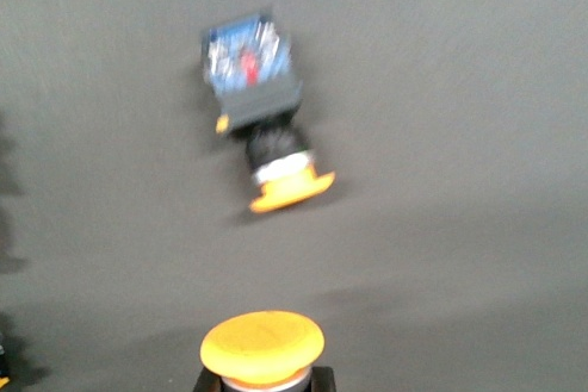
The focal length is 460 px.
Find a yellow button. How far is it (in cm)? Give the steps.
Position in the image: (259, 348)
Opposite edges: (200, 347), (322, 347)
Size in the image = 322 - 200 = 122 px
True size ≈ 4.0 cm
Depth = focal length × true size / size in the image = 460 × 4.0 / 122 = 15.1 cm
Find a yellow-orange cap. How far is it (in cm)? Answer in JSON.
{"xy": [291, 188], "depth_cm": 20.1}
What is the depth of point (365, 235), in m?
0.235
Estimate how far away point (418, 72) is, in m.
0.222
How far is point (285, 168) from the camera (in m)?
0.198
